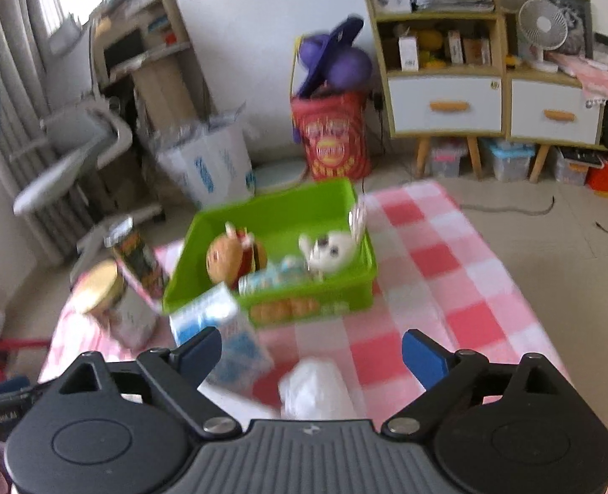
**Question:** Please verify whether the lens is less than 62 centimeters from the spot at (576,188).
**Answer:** No.

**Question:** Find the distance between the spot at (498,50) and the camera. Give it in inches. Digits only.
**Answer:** 26.3

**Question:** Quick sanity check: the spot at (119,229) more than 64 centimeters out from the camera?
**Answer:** No.

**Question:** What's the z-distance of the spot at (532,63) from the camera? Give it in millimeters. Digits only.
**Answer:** 721

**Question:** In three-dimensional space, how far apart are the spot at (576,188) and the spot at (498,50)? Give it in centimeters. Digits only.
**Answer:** 58.3

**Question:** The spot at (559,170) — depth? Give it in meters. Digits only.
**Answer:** 0.829

